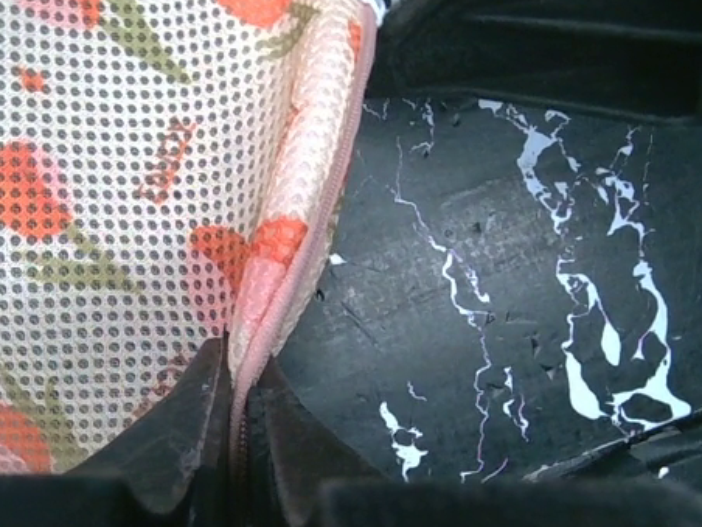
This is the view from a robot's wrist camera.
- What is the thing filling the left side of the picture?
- A floral mesh fabric bag
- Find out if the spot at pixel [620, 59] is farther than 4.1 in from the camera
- Yes.
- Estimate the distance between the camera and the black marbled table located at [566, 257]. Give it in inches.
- Roughly 9.3 in.
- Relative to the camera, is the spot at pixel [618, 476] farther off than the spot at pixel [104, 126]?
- Yes.
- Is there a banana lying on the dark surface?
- No, there isn't.
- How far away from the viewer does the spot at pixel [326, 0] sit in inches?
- Depth: 6.1 in.
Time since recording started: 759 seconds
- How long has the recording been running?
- 759 seconds
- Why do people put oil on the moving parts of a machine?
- Oil reduces friction so the parts move smoothly and wear out more slowly.
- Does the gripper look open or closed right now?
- Closed, pinching the fabric's edge
